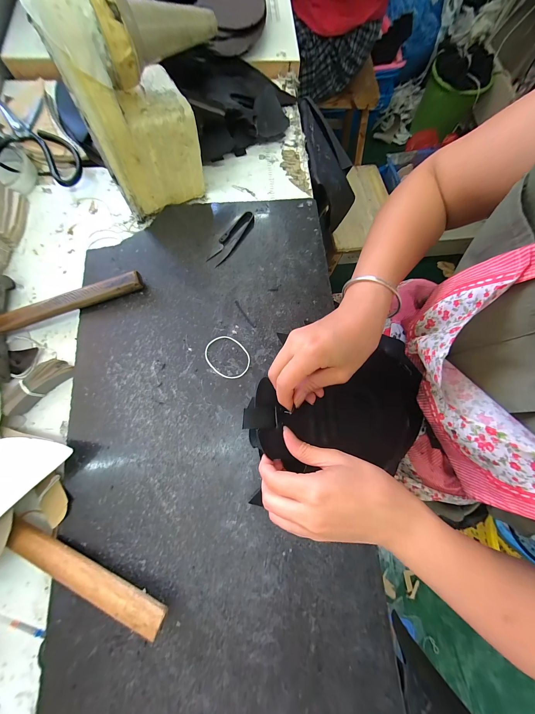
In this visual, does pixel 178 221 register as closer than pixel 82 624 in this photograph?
No

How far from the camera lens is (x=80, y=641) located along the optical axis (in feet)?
0.81

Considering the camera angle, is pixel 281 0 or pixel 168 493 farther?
pixel 281 0

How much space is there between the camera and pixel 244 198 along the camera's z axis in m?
0.42

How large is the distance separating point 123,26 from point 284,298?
302 mm

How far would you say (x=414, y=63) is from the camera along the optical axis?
4.148 feet

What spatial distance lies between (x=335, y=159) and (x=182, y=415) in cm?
56.3

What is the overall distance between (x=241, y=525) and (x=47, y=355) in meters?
0.33

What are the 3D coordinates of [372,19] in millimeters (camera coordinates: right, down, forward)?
(279, -896, 668)

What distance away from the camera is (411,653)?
0.36 meters

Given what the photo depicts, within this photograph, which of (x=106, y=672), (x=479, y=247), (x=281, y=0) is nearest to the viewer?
(x=479, y=247)

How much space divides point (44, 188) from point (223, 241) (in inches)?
12.12

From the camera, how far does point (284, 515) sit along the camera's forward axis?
8.16 inches

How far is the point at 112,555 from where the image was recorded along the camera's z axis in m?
0.27

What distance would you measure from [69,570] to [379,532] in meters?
0.29

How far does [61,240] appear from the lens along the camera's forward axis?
38.0cm

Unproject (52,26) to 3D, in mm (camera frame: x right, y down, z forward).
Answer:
(-181, -278, 212)

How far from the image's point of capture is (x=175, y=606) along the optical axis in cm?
25.7

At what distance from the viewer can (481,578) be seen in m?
0.19

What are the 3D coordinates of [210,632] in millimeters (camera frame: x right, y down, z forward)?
(-57, 277, 252)

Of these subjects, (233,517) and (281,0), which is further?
(281,0)

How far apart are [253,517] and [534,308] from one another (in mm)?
312

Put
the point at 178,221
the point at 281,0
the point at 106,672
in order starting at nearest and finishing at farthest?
the point at 106,672 → the point at 178,221 → the point at 281,0
